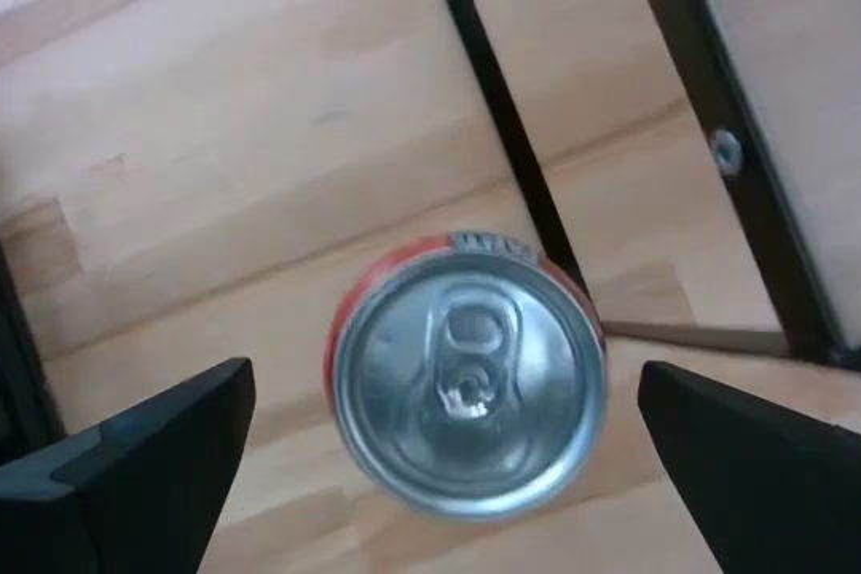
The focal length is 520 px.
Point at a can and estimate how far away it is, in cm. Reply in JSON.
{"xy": [466, 357], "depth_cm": 10.3}
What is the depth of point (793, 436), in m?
0.07
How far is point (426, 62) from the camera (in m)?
0.23
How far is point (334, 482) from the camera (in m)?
0.23
